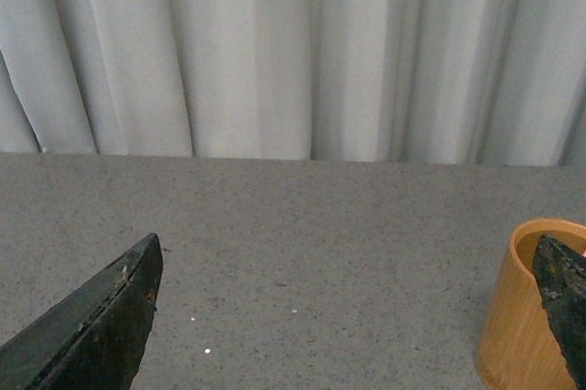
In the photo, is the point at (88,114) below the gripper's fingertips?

no

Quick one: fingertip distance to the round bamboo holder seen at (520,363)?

29.9 centimetres

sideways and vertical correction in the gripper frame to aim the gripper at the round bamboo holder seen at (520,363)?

14.8 centimetres right, 22.7 centimetres down

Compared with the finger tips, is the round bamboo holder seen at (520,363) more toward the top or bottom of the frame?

bottom

